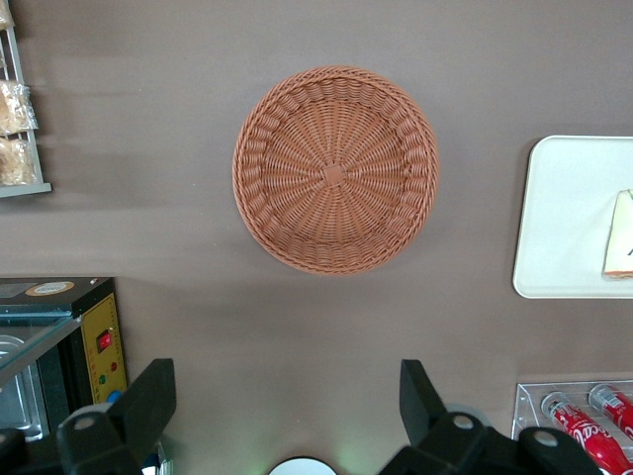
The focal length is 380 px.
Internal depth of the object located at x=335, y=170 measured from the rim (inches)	1.7
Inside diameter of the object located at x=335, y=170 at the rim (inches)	10.8
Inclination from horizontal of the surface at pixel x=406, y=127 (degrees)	62
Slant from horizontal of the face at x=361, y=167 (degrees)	2
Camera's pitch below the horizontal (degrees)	77
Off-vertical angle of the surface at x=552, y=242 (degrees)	90
